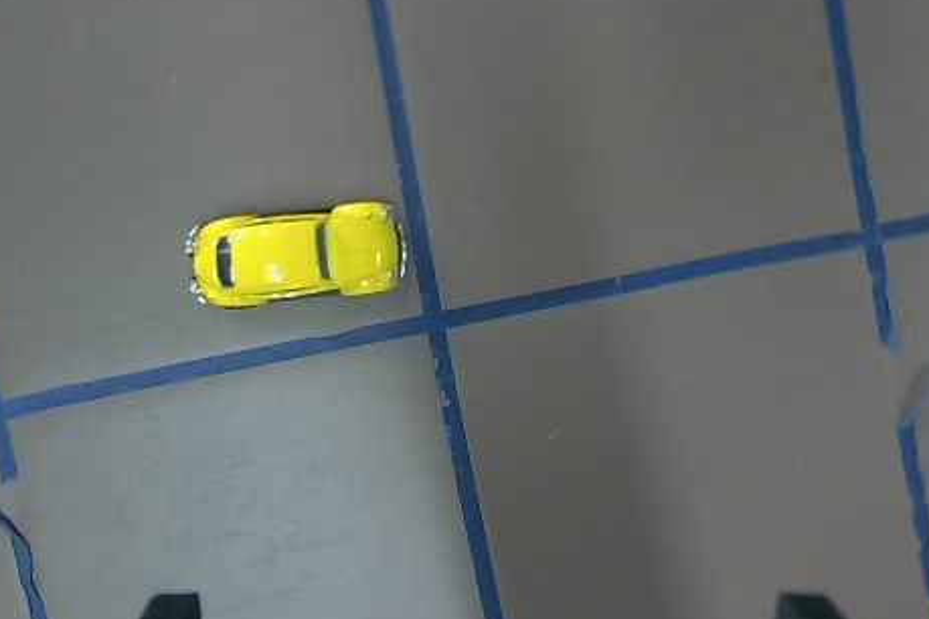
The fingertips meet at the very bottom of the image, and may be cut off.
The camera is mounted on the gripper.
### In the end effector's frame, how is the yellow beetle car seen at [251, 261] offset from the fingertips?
Left by 88 millimeters / up by 35 millimeters / forward by 295 millimeters

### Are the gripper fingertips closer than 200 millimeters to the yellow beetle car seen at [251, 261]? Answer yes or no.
No

